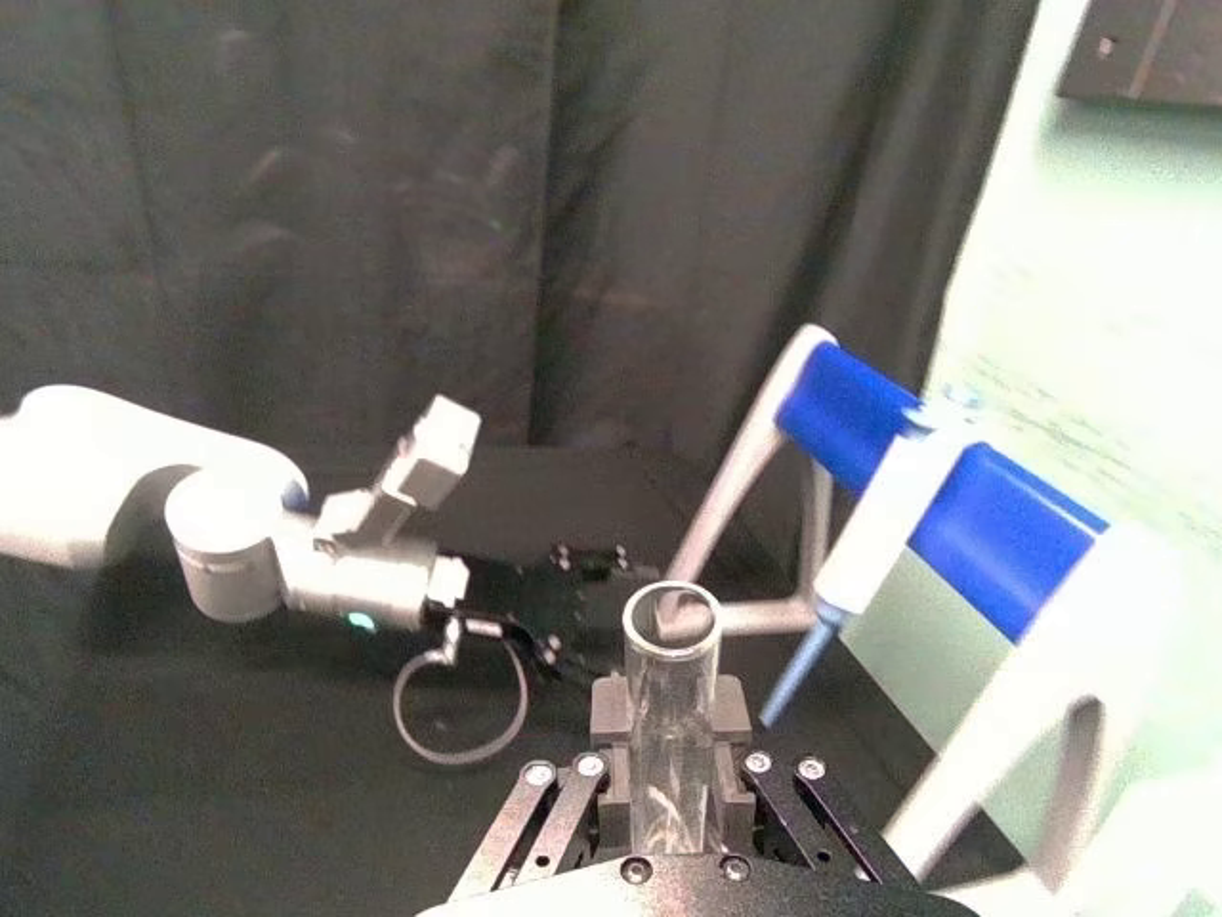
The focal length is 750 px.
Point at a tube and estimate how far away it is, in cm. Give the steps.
Position in the image: (673, 669)
Edge pixels: (632, 717), (711, 717)
Size in pixels = 711 − 632 = 79 px
Actual size ≈ 1.6 cm
Distance = focal length × actual size ÷ size in pixels = 750 × 1.6 ÷ 79 = 15.2 cm
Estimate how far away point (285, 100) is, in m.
0.670
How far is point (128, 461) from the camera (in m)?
0.432
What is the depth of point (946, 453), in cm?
39.2
